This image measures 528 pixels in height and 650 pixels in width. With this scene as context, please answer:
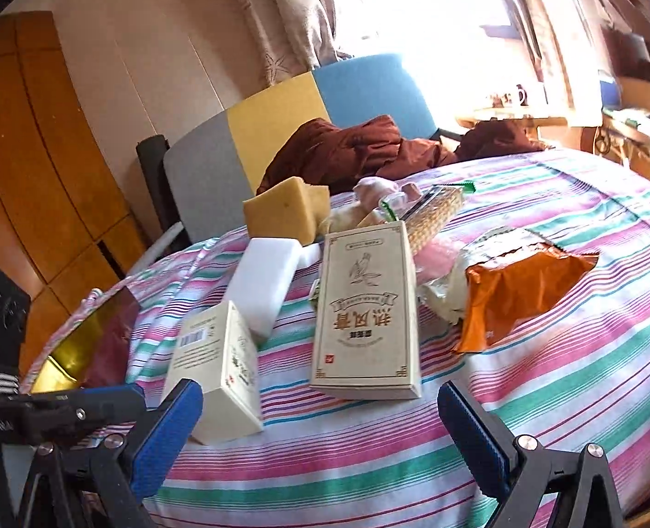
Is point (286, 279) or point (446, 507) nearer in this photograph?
point (446, 507)

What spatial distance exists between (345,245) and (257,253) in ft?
0.462

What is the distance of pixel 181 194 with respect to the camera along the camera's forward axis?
1120 mm

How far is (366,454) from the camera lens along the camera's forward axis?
0.129 metres

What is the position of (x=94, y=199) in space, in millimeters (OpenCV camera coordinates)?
(-1241, -402, 1139)

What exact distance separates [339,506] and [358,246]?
0.148m

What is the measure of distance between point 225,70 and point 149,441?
1482 mm

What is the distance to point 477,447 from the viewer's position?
0.216ft

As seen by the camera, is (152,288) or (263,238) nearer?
(263,238)

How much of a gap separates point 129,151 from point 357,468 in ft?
5.799

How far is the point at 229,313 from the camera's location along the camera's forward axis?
0.674ft

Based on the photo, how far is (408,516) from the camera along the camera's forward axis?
0.298 feet

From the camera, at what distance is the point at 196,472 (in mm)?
142

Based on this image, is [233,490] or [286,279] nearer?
[233,490]

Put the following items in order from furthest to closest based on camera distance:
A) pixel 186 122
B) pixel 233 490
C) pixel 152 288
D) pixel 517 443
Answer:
pixel 186 122 → pixel 152 288 → pixel 233 490 → pixel 517 443

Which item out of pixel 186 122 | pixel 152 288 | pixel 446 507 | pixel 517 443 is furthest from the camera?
pixel 186 122

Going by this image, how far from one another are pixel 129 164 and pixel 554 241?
1817 mm

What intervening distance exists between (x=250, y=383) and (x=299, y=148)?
496 millimetres

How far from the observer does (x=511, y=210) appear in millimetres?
297

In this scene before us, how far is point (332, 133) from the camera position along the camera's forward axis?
523mm

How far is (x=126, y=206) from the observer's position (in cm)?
137.7

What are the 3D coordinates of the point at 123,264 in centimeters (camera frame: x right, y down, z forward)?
(-107.7, -2.8, 124.6)

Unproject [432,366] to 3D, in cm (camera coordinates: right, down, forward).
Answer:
(7.0, 6.4, 16.4)
